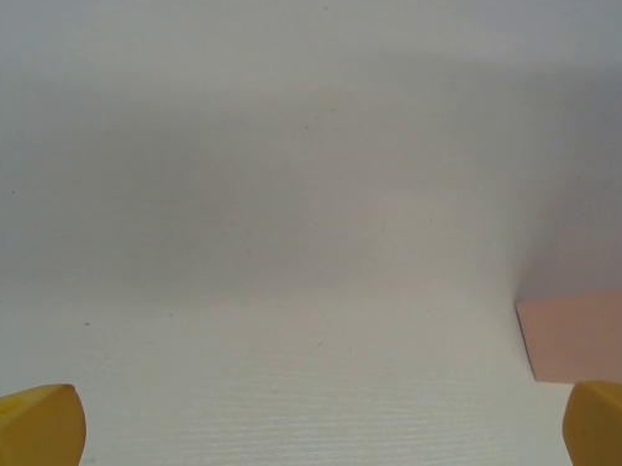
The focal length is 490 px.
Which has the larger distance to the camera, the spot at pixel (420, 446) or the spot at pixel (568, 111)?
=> The spot at pixel (568, 111).
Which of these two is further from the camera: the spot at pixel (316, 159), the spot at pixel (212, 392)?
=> The spot at pixel (316, 159).
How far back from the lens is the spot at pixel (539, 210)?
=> Approximately 0.276 m.
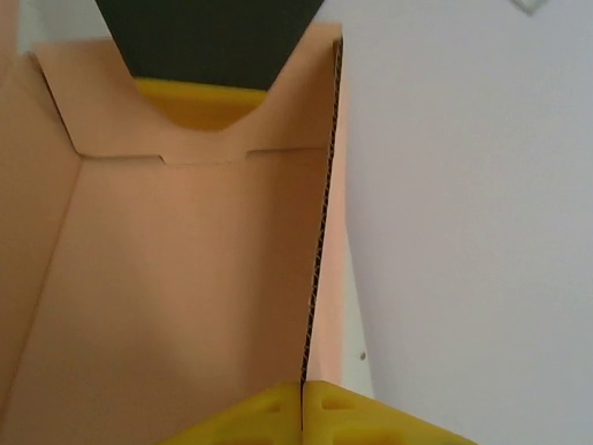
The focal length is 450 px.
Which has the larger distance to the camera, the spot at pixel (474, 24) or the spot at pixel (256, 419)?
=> The spot at pixel (474, 24).
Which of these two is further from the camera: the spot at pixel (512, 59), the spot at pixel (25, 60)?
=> The spot at pixel (512, 59).
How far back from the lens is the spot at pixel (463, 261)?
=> Approximately 0.424 m.
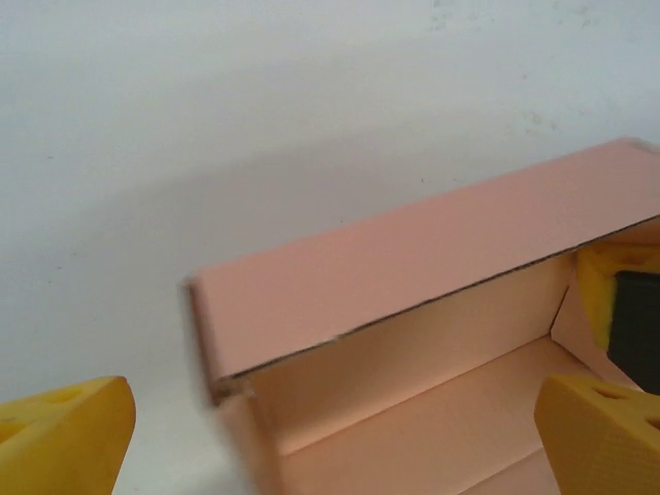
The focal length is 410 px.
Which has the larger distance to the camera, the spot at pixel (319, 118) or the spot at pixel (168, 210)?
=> The spot at pixel (319, 118).
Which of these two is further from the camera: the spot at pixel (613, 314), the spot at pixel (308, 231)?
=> The spot at pixel (308, 231).
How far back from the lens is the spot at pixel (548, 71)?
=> Approximately 0.343 m.
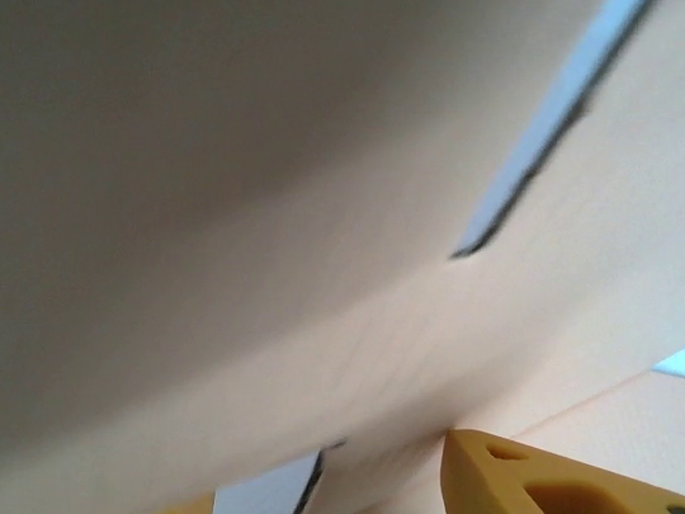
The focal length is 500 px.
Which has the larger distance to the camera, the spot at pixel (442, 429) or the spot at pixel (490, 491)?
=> The spot at pixel (442, 429).
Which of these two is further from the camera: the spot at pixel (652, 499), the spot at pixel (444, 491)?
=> The spot at pixel (444, 491).
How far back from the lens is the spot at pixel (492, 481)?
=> Approximately 0.070 m.
